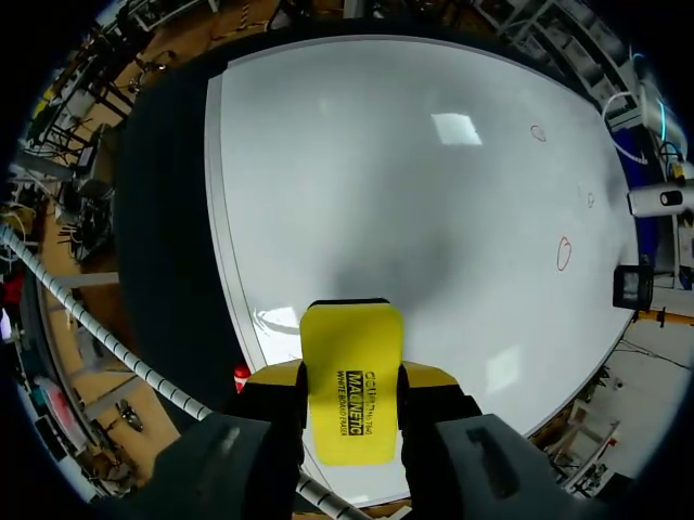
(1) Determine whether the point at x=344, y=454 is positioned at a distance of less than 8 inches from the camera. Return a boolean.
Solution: true
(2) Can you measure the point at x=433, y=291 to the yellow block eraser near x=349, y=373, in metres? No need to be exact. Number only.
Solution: 0.11
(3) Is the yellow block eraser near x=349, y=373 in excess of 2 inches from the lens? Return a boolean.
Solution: true
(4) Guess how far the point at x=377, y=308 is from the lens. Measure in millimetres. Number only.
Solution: 97
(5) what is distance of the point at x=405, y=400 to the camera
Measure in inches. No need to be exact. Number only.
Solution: 3
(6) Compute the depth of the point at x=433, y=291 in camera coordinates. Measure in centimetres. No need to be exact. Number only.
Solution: 18
